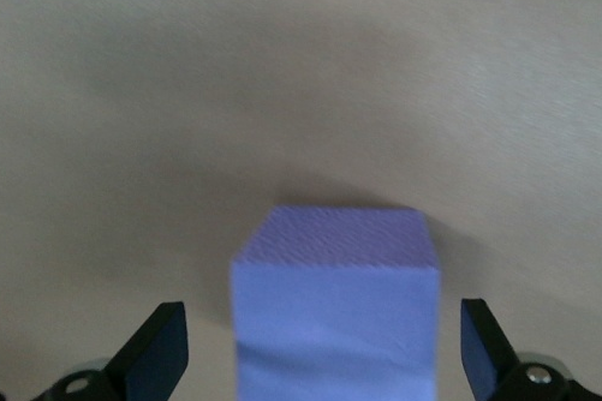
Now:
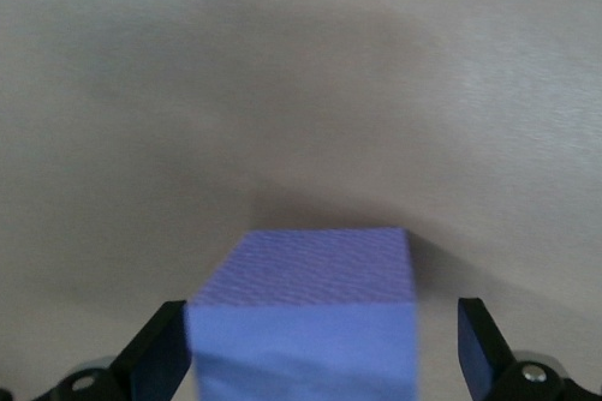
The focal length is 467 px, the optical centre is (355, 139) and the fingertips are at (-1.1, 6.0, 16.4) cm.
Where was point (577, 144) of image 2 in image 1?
[574, 132]
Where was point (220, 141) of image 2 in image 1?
[235, 132]
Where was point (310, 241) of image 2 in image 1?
[335, 217]
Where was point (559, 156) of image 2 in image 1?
[558, 143]
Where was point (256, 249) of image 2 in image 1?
[286, 220]
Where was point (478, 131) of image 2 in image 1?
[483, 118]
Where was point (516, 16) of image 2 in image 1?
[518, 12]
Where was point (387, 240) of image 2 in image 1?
[407, 220]
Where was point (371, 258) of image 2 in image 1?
[395, 233]
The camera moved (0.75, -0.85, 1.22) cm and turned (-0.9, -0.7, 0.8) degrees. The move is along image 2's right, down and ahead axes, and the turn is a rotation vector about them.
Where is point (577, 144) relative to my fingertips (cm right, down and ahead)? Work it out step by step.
Match in image 1: (574, 132)
Lens distortion: small
Without the rotation = (574, 132) rotated by (0.9, 0.7, -0.8) degrees = (581, 121)
Shift in y = 121 − 144 = -23 px
Pixels from centre = 121 − 139 = -18 px
Depth = (focal length × move down − pixels from centre × move ahead) ÷ shift = (467 × (-0.85) − (-18) × 1.22) ÷ (-23) = (-396.95 − (-21.96)) ÷ (-23) = -374.99 ÷ (-23) = 16.3 cm
Right of the camera = (x − centre x) × depth ÷ focal length = (577 − 355) × 16.3 ÷ 467 = 7.7 cm
Down from the camera = (y − centre y) × depth ÷ focal length = (144 − 139) × 16.3 ÷ 467 = 0.2 cm
From the fingertips = (right, down, depth) − fingertips = (7.7, 0.2, 16.3) − (-1.1, 6.0, 16.4) = (8.8, -5.8, -0.1) cm
Would closing now pinch that exact spot? no
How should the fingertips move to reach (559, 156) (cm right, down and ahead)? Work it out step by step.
Match in image 1: (558, 143)
Lens distortion: small
Without the rotation = (558, 143) rotated by (0.9, 0.7, -0.8) degrees = (565, 133)
Shift in y = 133 − 156 = -23 px
Pixels from centre = 133 − 139 = -6 px
Depth = (focal length × move down − pixels from centre × move ahead) ÷ shift = (467 × (-0.85) − (-6) × 1.22) ÷ (-23) = (-396.95 − (-7.32)) ÷ (-23) = -389.63 ÷ (-23) = 16.9 cm
Right of the camera = (x − centre x) × depth ÷ focal length = (559 − 355) × 16.9 ÷ 467 = 7.4 cm
Down from the camera = (y − centre y) × depth ÷ focal length = (156 − 139) × 16.9 ÷ 467 = 0.6 cm
From the fingertips = (right, down, depth) − fingertips = (7.4, 0.6, 16.9) − (-1.1, 6.0, 16.4) = (8.5, -5.4, 0.5) cm
Would closing now pinch that exact spot? no
